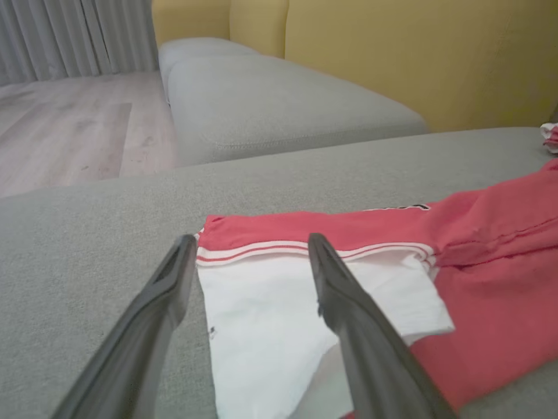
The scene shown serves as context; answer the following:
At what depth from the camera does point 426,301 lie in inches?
5.74

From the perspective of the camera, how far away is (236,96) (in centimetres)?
70.9

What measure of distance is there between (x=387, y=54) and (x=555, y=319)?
0.84m

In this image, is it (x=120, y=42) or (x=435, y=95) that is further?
(x=120, y=42)

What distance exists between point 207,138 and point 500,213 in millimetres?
480

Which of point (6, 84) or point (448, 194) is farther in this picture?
point (6, 84)

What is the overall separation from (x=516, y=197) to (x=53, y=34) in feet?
12.35

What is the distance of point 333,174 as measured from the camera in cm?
33.8

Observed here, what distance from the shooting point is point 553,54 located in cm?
62.2

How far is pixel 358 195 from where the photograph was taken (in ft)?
0.97

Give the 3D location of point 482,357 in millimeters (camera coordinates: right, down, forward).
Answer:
(109, 80, 155)

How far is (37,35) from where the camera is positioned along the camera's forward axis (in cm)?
252.1

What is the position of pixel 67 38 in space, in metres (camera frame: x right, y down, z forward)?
(-2.114, -1.720, 2.635)

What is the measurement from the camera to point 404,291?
0.503ft

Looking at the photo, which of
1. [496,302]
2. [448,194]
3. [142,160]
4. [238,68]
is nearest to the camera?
[496,302]

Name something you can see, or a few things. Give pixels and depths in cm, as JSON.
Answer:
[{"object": "yellow backrest", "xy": [403, 52], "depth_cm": 78.6}]

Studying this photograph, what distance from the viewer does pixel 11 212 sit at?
275 millimetres

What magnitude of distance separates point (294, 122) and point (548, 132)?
391 mm
